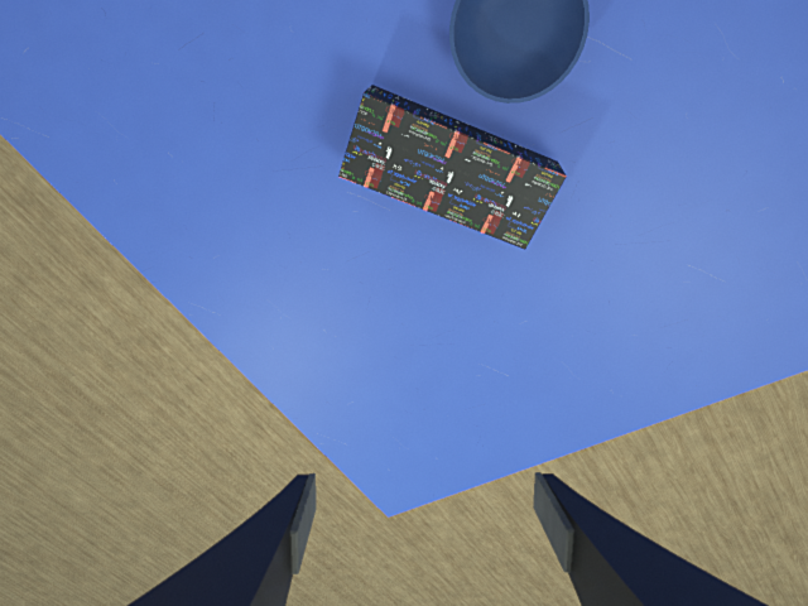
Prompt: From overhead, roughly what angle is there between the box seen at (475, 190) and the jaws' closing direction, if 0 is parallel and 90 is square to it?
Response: 20 deg

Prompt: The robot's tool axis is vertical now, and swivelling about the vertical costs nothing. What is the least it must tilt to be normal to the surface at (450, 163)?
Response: 0 deg

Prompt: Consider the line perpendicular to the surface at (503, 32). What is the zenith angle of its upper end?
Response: 0 deg

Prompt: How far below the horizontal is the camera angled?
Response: 58 deg

